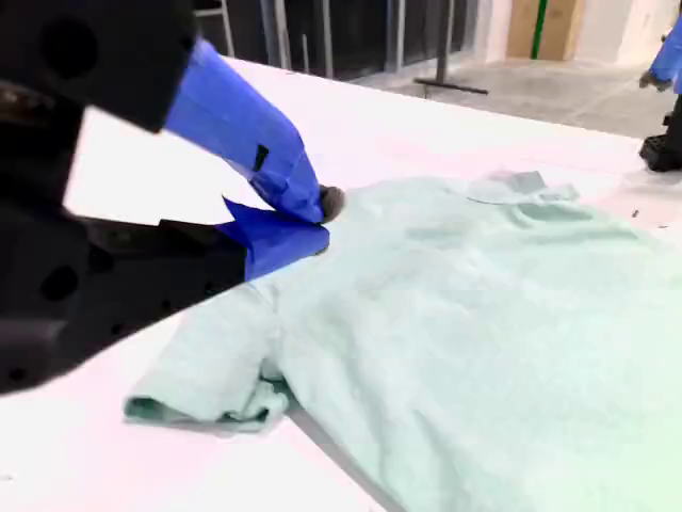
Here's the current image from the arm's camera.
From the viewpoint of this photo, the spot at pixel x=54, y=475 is 17.0 centimetres away.
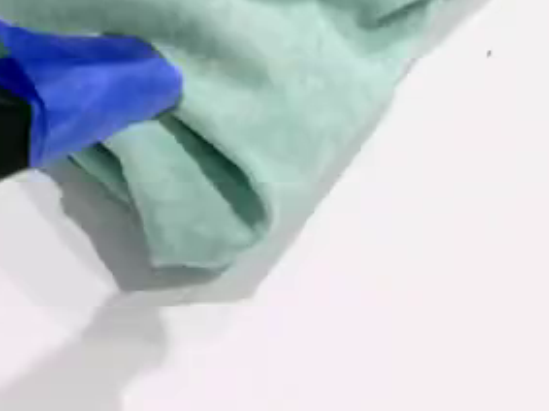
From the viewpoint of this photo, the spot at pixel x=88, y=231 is 16.8 centimetres away.
